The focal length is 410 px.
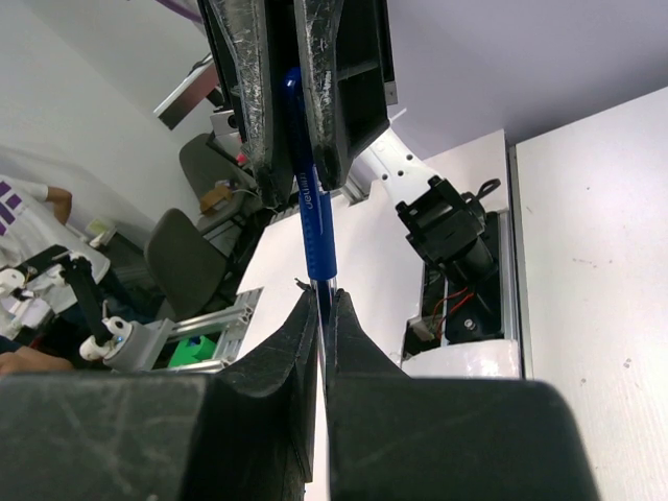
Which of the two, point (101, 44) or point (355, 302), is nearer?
point (355, 302)

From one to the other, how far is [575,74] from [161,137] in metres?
2.489

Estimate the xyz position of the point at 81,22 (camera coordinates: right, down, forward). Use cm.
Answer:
(-141.6, -122.2, 219.7)

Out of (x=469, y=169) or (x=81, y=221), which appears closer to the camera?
(x=469, y=169)

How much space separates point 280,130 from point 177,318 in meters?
1.975

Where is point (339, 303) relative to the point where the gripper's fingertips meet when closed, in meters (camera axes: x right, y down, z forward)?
(0.005, -0.002, -0.022)

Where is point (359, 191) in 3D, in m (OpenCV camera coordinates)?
(0.034, -0.113, 0.831)

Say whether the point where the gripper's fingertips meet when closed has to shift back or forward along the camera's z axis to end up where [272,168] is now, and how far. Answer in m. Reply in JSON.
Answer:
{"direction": "back", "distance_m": 0.056}

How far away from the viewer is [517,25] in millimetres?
564

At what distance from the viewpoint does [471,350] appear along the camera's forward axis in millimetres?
461

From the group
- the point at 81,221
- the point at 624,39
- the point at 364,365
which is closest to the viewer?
the point at 364,365

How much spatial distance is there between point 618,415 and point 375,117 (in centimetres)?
35.4

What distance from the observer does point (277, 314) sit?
75.7 centimetres

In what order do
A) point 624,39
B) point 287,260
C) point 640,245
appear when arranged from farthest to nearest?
1. point 287,260
2. point 624,39
3. point 640,245

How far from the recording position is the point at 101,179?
2442mm

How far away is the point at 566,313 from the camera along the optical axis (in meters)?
0.432

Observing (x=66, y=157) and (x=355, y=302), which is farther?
(x=66, y=157)

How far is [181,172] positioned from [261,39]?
2794 mm

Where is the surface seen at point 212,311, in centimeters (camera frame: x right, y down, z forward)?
(-66.6, 32.6, 208.7)

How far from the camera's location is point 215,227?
8.255 feet

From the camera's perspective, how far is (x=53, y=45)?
7.132 feet

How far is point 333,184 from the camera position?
0.099 m

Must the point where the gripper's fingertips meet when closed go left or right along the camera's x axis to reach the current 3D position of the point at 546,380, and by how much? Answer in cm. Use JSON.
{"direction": "right", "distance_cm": 20.7}

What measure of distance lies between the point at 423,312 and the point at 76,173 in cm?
253.0

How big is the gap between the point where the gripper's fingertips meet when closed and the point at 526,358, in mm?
354

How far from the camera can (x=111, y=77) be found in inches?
91.91

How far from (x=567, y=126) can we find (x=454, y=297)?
1.072 ft
